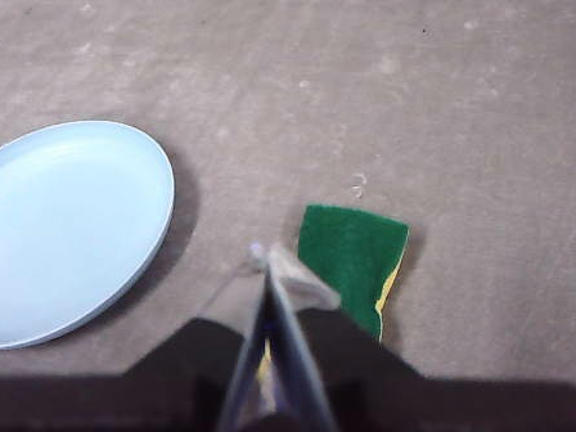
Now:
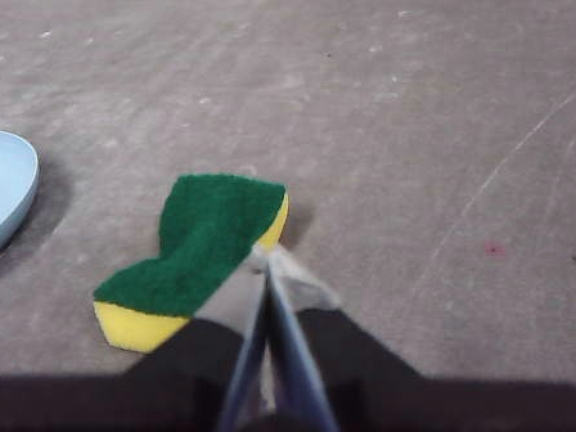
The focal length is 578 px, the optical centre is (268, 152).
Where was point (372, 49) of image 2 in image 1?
[468, 25]
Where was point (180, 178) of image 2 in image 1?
[310, 206]
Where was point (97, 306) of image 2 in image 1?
hidden
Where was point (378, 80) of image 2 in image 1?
[477, 70]
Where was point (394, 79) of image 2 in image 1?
[493, 69]
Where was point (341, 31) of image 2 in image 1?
out of view
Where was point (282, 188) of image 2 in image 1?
[404, 226]
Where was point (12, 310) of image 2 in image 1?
[176, 316]
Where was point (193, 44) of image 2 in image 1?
[280, 2]
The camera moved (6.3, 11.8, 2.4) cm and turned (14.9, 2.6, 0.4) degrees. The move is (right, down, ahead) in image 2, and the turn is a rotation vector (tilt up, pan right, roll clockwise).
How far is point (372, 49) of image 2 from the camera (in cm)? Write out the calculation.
Same point in image 1: (468, 25)
Lens distortion: small
Without the rotation = (468, 25) rotated by (-14.9, -2.6, -0.4) degrees = (434, 177)
Disparity in y = 177 - 49 = 128 px
Pixels from centre = 177 - 152 = 25 px
Depth = (focal length * move down - pixels from centre * move ahead) / disparity = (578 * 11.8 - 25 * 2.4) / 128 = (6820.4 - 60) / 128 = 6760.4 / 128 = 52.8 cm
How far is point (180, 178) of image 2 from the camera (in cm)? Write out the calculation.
Same point in image 1: (310, 206)
Lens distortion: small
Without the rotation = (310, 206) rotated by (-14.9, -2.6, -0.4) degrees = (286, 365)
Disparity in y = 365 - 178 = 187 px
Pixels from centre = 365 - 152 = 213 px
Depth = (focal length * move down - pixels from centre * move ahead) / disparity = (578 * 11.8 - 213 * 2.4) / 187 = (6820.4 - 511.2) / 187 = 6309.2 / 187 = 33.7 cm
